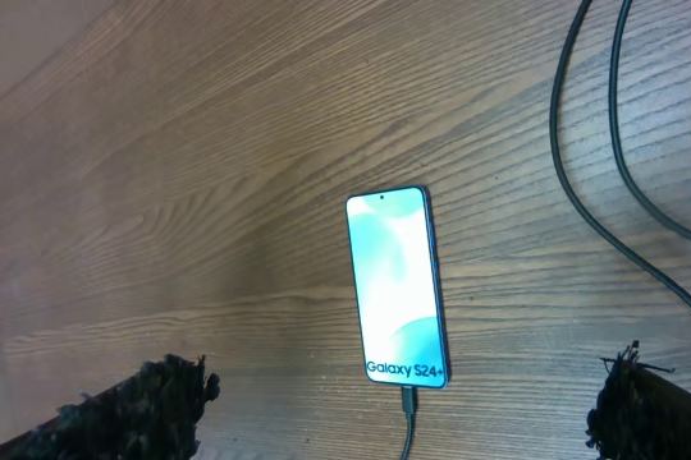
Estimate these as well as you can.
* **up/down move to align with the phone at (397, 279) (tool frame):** 10 cm down.
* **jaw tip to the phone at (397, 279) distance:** 24 cm.
